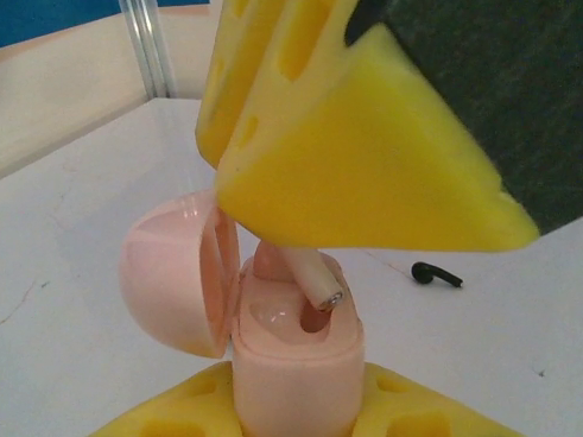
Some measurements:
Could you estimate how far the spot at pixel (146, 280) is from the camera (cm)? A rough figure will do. 7cm
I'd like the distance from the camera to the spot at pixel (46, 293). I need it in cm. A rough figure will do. 35cm
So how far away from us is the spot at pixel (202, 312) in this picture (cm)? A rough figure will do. 7cm
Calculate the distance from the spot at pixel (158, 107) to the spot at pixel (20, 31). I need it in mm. 198mm
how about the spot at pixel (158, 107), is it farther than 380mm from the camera Yep
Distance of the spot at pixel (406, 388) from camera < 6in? Yep
